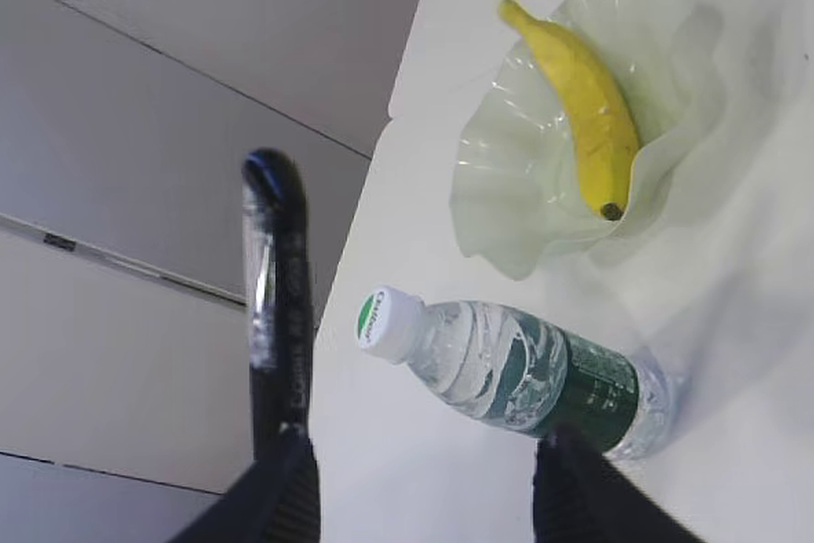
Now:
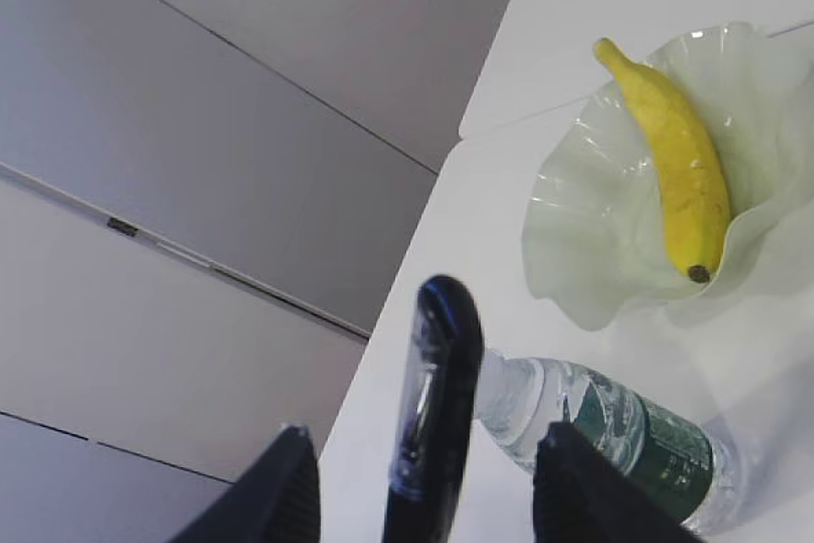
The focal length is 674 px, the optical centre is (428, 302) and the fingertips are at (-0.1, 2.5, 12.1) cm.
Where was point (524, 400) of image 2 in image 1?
[452, 345]
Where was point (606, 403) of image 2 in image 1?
[529, 338]
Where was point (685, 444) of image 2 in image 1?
[609, 370]
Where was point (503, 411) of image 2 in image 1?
[432, 357]
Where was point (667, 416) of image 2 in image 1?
[589, 346]
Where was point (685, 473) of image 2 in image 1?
[611, 397]
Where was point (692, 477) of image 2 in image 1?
[618, 401]
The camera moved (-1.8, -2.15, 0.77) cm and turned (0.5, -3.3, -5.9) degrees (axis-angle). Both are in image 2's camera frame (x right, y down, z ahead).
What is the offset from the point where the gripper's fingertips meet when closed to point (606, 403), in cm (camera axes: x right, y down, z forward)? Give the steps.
In image 1: (529, 338)
Lens distortion: small
Corrected for the turn = (529, 338) rotated by (-0.5, 3.3, 5.9) degrees = (564, 357)
Disparity in y = 357 - 403 = -46 px
Pixels from centre = 357 - 302 = 55 px
Depth = (focal length * move down - pixels from centre * move ahead) / disparity = (674 * (-2.15) - 55 * 0.77) / (-46) = (-1449.1 - 42.35) / (-46) = -1491.45 / (-46) = 32.4 cm
Right of the camera = (x - centre x) * depth / focal length = (606 - 428) * 32.4 / 674 = 8.6 cm
Down from the camera = (y - centre y) * depth / focal length = (403 - 302) * 32.4 / 674 = 4.9 cm
From the fingertips = (right, down, depth) - fingertips = (8.6, 4.9, 32.4) - (-0.1, 2.5, 12.1) = (8.7, 2.4, 20.3) cm
Between the fingers? no
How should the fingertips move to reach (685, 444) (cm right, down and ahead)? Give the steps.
In image 1: (609, 370)
Lens distortion: small
Corrected for the turn = (609, 370) rotated by (-0.5, 3.3, 5.9) degrees = (643, 398)
Disparity in y = 398 - 444 = -46 px
Pixels from centre = 398 - 302 = 96 px
Depth = (focal length * move down - pixels from centre * move ahead) / disparity = (674 * (-2.15) - 96 * 0.77) / (-46) = (-1449.1 - 73.92) / (-46) = -1523.02 / (-46) = 33.1 cm
Right of the camera = (x - centre x) * depth / focal length = (685 - 428) * 33.1 / 674 = 12.6 cm
Down from the camera = (y - centre y) * depth / focal length = (444 - 302) * 33.1 / 674 = 7.0 cm
From the fingertips = (right, down, depth) - fingertips = (12.6, 7.0, 33.1) - (-0.1, 2.5, 12.1) = (12.7, 4.5, 21.0) cm
Between the fingers? no
